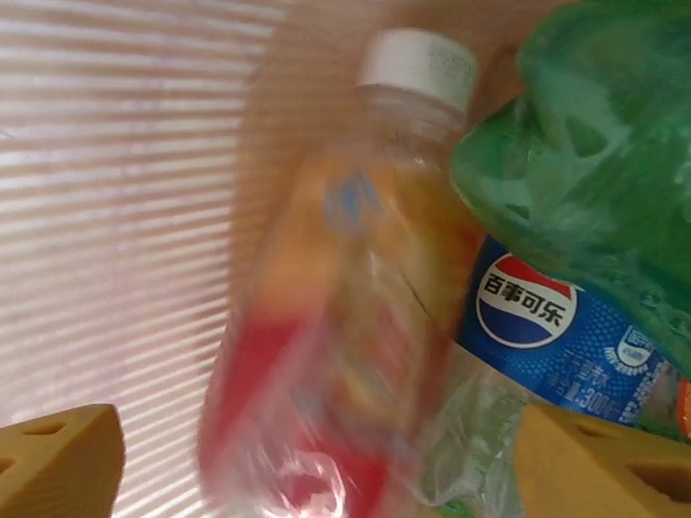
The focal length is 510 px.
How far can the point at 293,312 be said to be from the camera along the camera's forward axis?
125 millimetres

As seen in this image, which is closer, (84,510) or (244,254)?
(84,510)

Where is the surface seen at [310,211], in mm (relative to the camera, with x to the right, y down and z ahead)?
(-9, -12, 129)

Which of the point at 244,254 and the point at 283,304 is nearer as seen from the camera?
the point at 283,304

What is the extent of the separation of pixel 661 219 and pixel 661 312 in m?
0.02

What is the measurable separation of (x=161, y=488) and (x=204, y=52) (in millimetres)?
139

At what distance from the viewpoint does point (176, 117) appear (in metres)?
0.13

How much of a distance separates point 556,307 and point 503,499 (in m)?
0.06

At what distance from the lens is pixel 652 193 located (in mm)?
86

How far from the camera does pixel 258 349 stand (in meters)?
0.13

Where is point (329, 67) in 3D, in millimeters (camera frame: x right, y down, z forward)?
(-4, -54, 142)

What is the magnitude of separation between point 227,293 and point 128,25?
87 mm

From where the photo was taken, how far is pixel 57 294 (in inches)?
5.12

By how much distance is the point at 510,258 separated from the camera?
5.78 inches

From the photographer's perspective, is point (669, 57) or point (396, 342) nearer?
point (669, 57)

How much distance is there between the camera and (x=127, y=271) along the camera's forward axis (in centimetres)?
14.1

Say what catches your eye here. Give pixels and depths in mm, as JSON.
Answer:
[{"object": "blue Pepsi-labelled bottle", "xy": [546, 328], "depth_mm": 137}, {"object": "white cap", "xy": [420, 66], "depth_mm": 124}, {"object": "crumpled green bottle", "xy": [617, 134], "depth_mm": 87}]

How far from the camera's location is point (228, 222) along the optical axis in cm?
15.3
